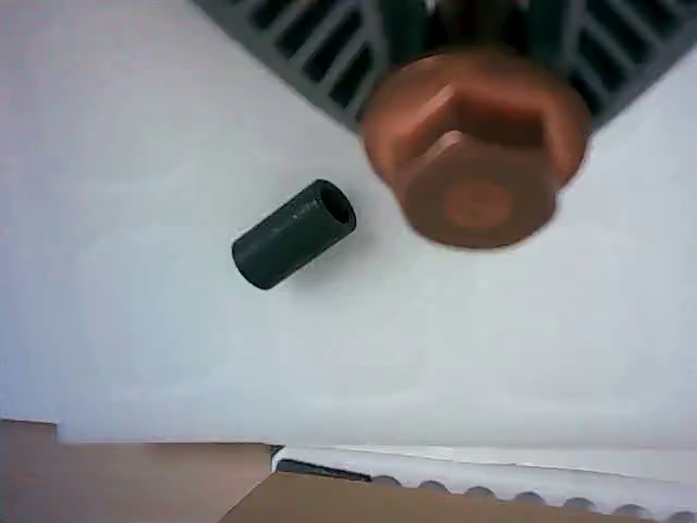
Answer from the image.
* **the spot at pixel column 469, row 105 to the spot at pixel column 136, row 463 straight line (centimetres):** 24
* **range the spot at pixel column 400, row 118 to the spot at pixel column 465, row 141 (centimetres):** 1
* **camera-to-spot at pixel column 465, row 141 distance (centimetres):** 6
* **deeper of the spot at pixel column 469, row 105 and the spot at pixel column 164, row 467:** spot at pixel column 164, row 467
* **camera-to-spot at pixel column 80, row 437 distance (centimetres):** 23
